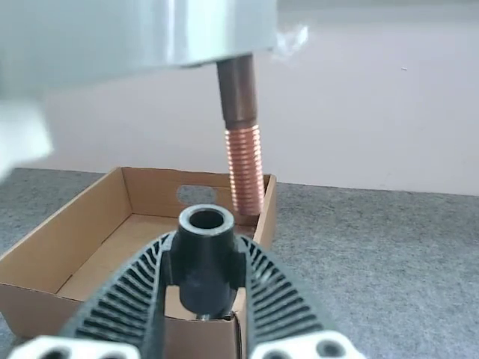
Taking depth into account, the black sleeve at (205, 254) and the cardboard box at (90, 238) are 27.9 cm apart.
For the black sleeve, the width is 2.2 cm.
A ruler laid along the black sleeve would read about 3.9 cm.
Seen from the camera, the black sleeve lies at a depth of 10.7 cm.
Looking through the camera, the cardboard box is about 34.2 cm away.
